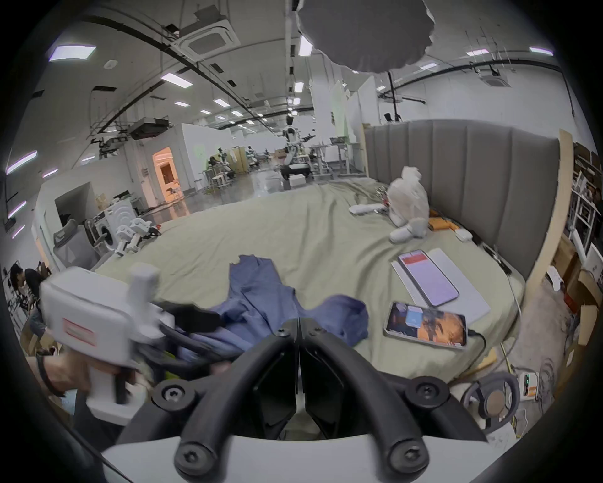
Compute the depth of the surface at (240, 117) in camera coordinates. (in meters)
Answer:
6.032 m
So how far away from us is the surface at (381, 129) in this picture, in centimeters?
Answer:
78.7 cm
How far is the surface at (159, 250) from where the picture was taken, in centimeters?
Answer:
68.7 cm
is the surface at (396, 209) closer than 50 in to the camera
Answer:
Yes
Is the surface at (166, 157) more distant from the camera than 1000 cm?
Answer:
No
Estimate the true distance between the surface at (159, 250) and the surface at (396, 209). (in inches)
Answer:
40.2 in
